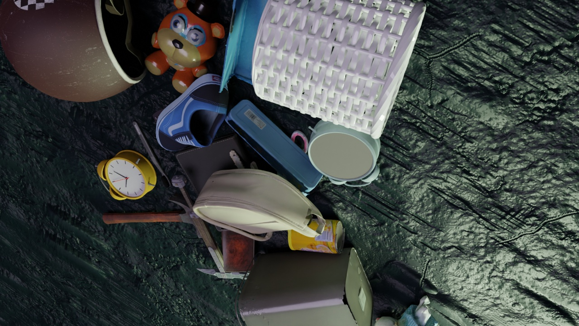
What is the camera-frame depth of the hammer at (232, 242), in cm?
93.4
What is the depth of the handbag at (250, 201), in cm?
78.9
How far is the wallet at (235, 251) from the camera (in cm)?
91.9
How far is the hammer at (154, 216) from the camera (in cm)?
102.1
